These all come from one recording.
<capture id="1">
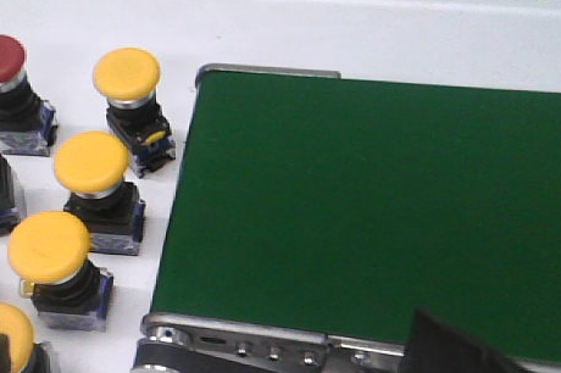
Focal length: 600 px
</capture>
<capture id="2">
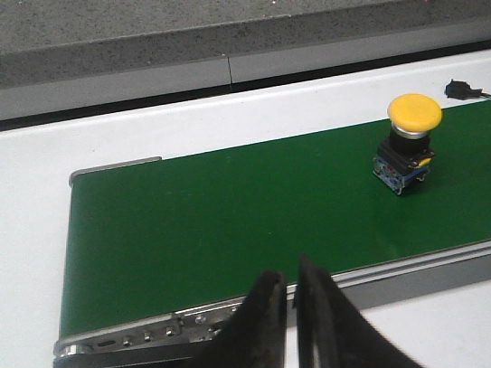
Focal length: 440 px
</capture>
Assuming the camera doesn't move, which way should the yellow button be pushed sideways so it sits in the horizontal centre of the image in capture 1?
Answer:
Right
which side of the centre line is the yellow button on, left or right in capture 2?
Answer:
Right
